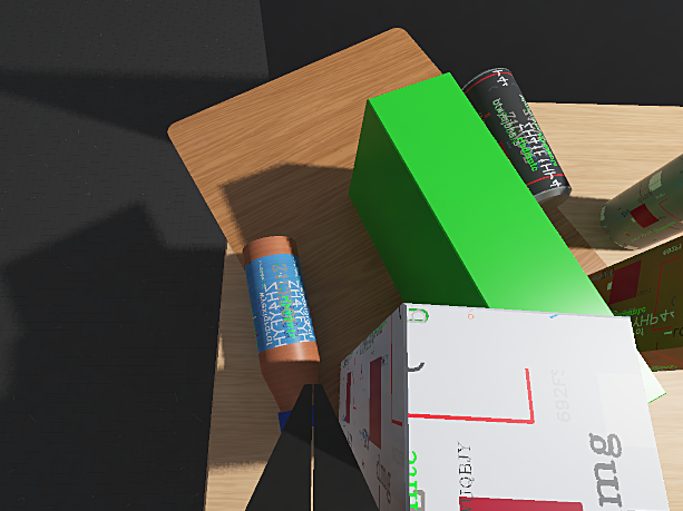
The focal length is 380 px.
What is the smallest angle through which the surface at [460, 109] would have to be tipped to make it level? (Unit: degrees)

0

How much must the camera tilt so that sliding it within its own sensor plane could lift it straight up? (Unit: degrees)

69

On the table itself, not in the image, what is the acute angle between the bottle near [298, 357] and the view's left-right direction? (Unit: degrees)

77

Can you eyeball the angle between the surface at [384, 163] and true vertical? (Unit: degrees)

0

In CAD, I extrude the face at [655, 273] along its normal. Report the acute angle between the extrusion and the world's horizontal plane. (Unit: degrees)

0

